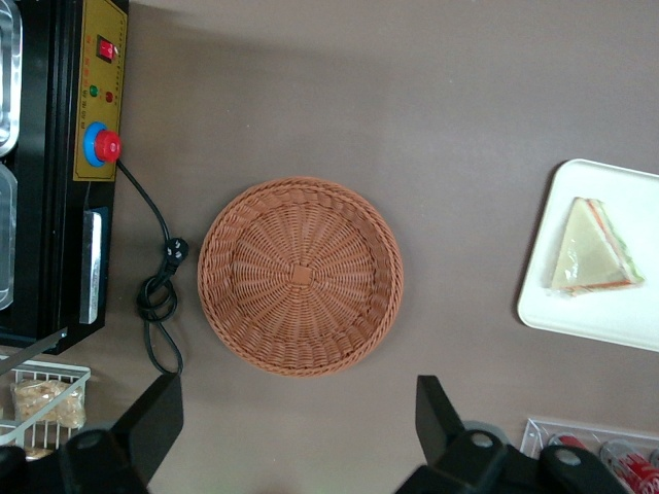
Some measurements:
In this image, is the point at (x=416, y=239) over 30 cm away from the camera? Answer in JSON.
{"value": true}
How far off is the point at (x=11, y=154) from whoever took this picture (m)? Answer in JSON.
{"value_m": 0.473}
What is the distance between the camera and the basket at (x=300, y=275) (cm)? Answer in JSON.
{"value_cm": 60.6}
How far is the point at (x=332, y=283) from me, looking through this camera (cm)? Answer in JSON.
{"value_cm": 60.9}
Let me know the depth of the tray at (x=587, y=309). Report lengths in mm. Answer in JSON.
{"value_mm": 629}
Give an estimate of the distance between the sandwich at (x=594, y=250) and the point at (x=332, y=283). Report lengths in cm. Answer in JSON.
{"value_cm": 40.9}
